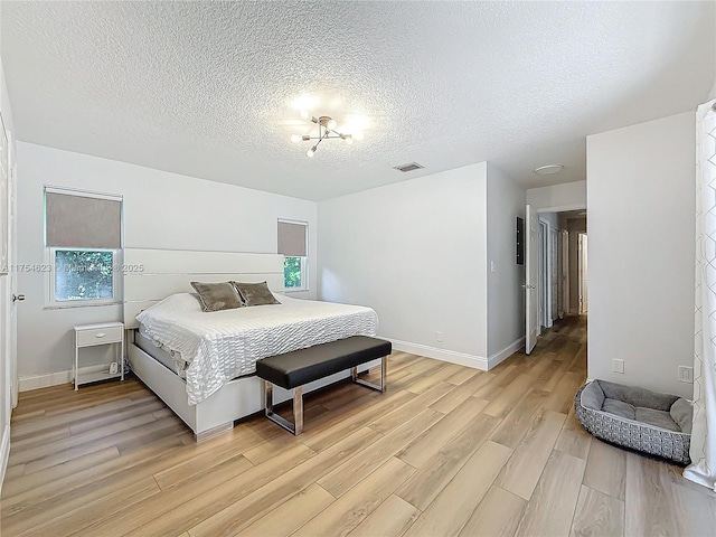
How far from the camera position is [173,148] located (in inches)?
121

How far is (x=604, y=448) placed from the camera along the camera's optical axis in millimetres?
2023

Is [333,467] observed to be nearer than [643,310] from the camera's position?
Yes

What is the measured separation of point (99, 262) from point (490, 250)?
14.9 ft

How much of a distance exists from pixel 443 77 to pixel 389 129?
781mm

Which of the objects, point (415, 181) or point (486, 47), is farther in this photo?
point (415, 181)

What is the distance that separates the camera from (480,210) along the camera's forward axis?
359 centimetres

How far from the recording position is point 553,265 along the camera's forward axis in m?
6.52

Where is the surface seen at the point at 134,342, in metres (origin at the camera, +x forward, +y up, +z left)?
(3.46, -0.84, 2.53)

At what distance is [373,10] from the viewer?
4.74 feet

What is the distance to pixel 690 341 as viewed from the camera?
2389mm

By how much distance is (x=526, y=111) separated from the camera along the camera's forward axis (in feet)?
7.80

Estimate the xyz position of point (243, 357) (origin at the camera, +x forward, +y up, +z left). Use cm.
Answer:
(232, -67, 87)

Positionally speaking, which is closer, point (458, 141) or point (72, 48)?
point (72, 48)

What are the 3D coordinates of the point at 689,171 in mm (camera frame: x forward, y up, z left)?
(2395, 757, -2595)

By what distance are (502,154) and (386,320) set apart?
8.67ft

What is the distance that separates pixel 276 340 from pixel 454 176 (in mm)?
2852

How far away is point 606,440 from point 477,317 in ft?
5.56

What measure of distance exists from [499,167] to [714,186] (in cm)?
220

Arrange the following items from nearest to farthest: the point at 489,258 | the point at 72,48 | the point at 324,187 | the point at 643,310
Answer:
the point at 72,48
the point at 643,310
the point at 489,258
the point at 324,187

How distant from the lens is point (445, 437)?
2164 mm

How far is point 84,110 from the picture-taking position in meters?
2.33

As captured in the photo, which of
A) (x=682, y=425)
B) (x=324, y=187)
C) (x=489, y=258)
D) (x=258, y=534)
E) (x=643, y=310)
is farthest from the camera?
(x=324, y=187)
